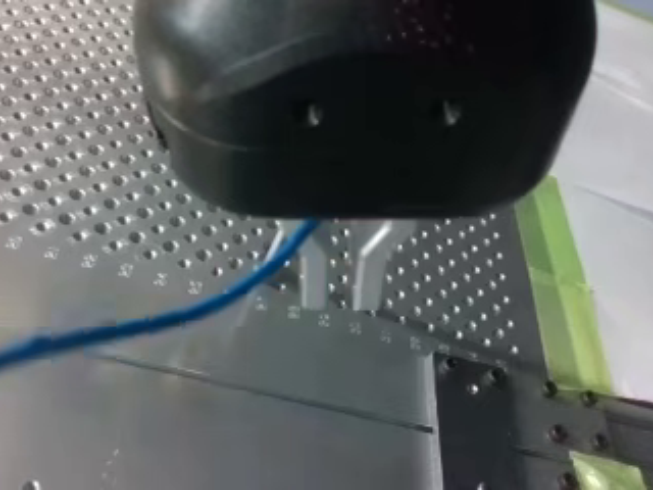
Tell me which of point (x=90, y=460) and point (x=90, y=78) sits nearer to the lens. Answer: point (x=90, y=460)
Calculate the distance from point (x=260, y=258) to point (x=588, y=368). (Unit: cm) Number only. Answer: 23.4
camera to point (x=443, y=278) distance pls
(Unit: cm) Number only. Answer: 43.0
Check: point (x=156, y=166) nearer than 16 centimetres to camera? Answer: no
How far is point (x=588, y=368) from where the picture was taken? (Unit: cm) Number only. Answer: 42.5
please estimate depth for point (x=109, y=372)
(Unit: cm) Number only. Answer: 30.4
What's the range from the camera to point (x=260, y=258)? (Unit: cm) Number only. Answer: 38.3
